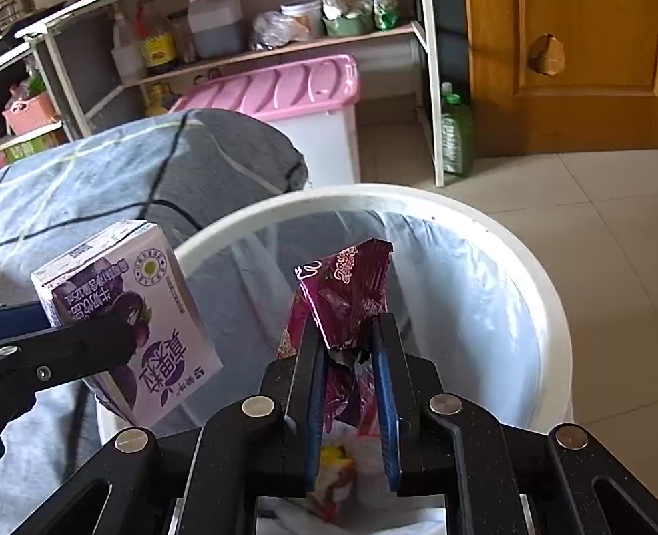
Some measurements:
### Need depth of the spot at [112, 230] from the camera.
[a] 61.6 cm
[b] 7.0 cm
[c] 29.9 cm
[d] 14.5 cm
d

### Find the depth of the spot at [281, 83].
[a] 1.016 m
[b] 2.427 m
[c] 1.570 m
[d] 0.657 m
a

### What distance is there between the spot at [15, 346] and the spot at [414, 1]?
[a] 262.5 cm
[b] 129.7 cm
b

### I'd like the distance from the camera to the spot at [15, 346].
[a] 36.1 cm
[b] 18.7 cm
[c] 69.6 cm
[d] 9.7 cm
d

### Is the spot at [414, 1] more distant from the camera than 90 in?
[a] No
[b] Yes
a

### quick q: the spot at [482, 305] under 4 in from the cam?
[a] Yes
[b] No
b

